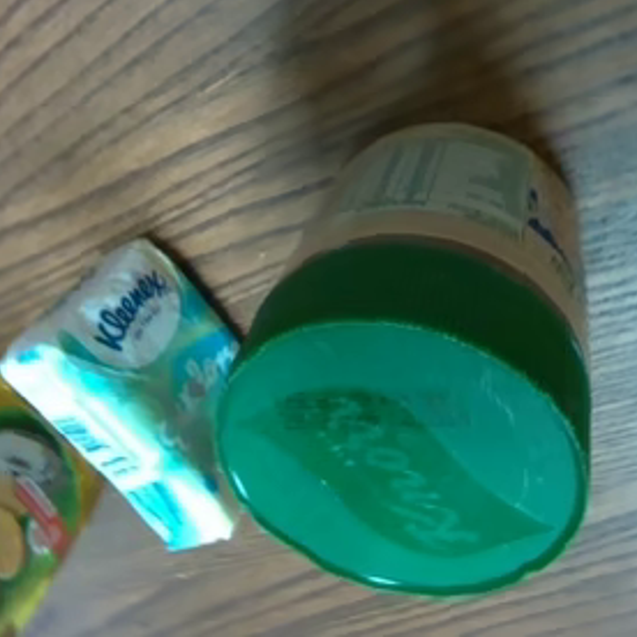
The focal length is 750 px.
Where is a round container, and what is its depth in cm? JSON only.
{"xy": [405, 414], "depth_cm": 12.3}
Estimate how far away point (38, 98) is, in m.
0.21
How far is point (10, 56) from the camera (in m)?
0.20
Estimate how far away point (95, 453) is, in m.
0.19
